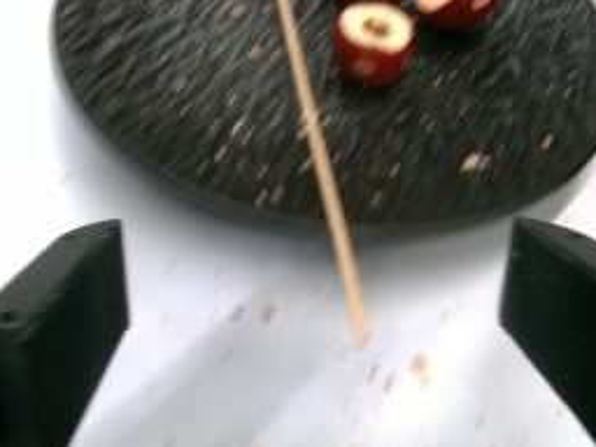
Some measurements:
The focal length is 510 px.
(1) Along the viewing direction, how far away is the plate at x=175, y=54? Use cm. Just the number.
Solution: 18.3
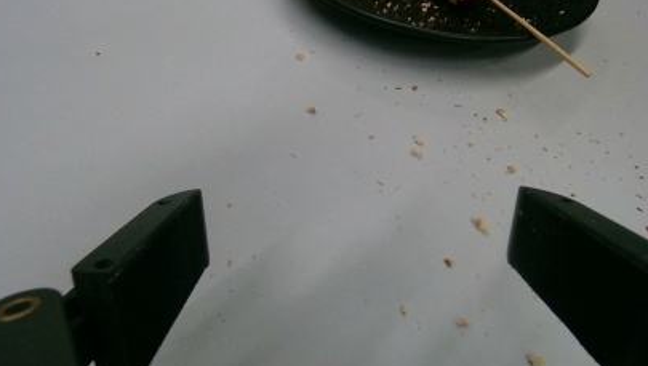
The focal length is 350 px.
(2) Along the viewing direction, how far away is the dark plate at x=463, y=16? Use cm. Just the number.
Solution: 20.7
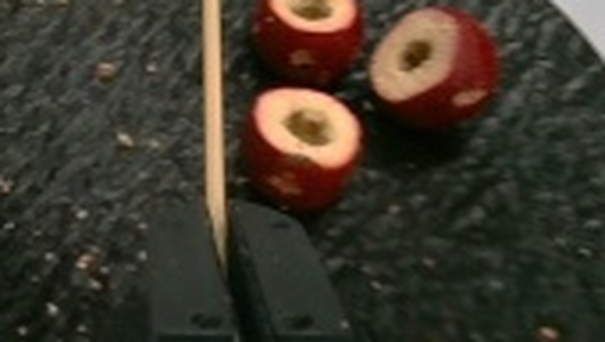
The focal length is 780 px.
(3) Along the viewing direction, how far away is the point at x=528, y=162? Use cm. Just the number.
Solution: 21.8
